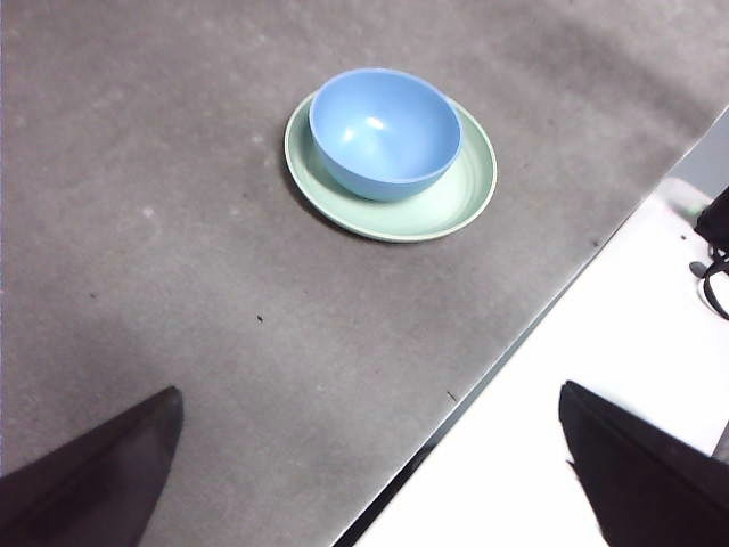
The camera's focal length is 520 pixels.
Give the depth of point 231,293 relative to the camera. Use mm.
Approximately 406 millimetres.
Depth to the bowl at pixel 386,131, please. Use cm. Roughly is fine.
Roughly 51 centimetres from the viewpoint.
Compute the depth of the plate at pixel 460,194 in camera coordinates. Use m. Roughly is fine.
0.50 metres.
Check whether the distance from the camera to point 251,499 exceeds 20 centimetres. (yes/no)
yes
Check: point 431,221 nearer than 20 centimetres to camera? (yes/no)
no
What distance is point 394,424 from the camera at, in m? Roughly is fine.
Estimated at 0.37 metres.
